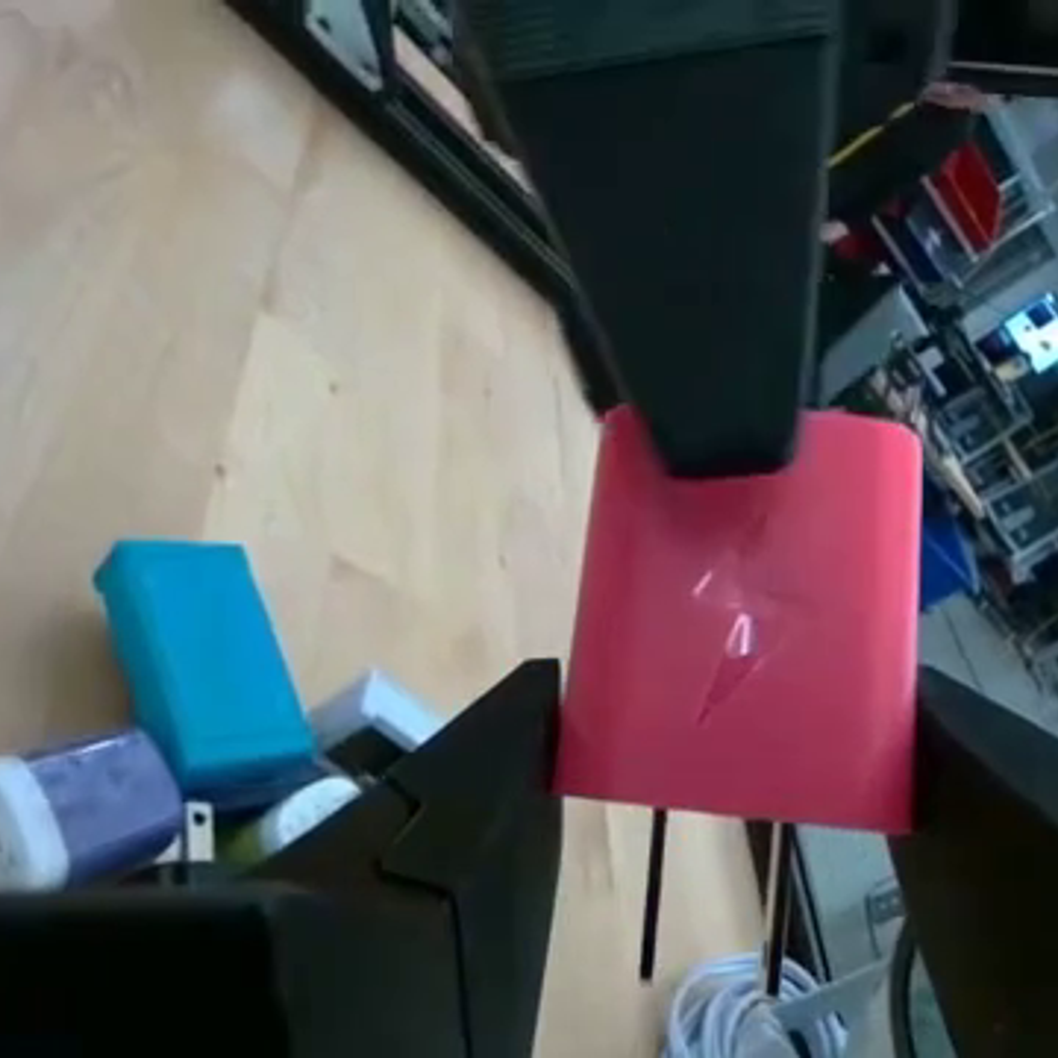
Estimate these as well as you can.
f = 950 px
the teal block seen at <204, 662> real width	3.6 centimetres
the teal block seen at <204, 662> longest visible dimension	6.8 centimetres
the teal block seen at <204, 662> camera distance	22.5 centimetres
